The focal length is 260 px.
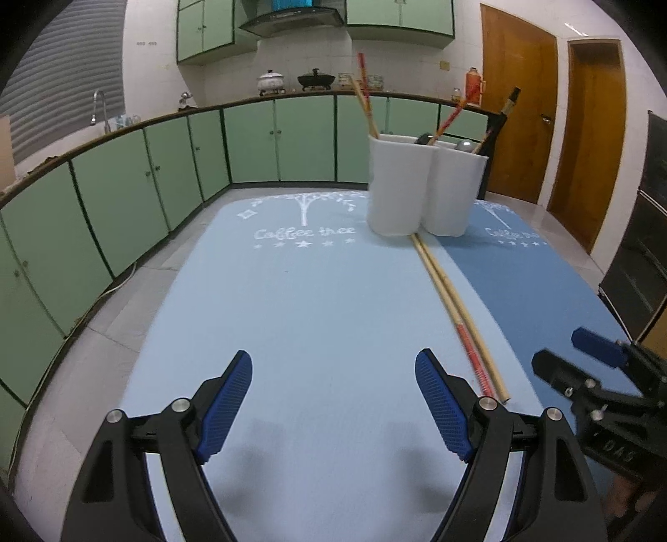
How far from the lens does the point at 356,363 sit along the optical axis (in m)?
0.182

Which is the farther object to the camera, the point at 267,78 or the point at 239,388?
the point at 267,78

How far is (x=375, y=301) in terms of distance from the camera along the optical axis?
0.232 metres

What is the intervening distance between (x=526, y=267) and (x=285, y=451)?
13.88 inches

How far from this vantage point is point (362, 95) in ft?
0.852

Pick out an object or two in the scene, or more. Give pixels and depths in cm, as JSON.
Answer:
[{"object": "light blue mat", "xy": [271, 313], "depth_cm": 22.1}, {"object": "white two-cup utensil holder", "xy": [417, 188], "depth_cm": 28.1}]

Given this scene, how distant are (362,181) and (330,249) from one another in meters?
1.743

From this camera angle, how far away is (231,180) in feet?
6.594

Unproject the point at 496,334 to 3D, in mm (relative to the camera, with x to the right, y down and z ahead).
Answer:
(148, 47, 196)

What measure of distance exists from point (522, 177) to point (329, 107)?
201.8 cm

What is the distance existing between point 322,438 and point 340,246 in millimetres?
218

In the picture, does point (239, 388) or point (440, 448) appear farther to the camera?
point (440, 448)

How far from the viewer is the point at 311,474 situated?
0.392ft

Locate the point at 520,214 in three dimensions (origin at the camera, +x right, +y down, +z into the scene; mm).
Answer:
(1649, -612, 1748)

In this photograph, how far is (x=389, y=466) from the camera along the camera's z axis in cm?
12.2

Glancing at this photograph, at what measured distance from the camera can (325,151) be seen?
1.745 metres

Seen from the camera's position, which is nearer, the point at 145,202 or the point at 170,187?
the point at 145,202

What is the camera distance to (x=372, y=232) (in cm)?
32.9
